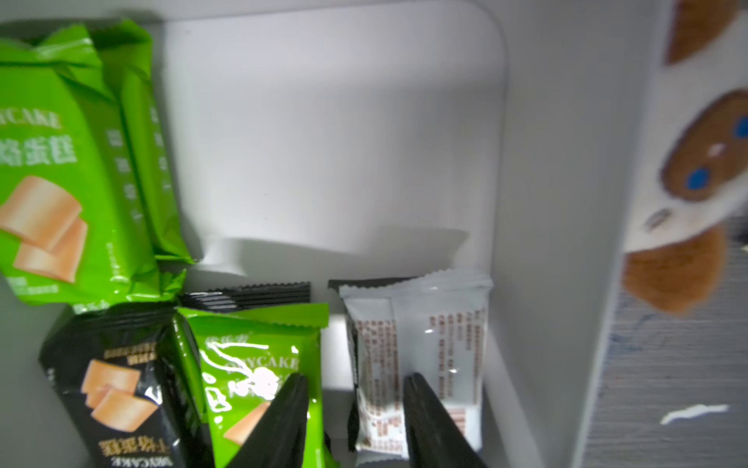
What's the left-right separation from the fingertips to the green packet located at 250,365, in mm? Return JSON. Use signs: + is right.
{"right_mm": -40}

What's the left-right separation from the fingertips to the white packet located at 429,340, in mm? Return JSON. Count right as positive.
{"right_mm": 23}

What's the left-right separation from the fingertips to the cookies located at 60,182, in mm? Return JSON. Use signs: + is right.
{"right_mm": -89}

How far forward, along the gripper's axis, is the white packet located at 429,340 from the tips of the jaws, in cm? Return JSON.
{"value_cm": 0.7}

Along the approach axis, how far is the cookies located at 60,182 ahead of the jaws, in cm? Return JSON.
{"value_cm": 1.1}

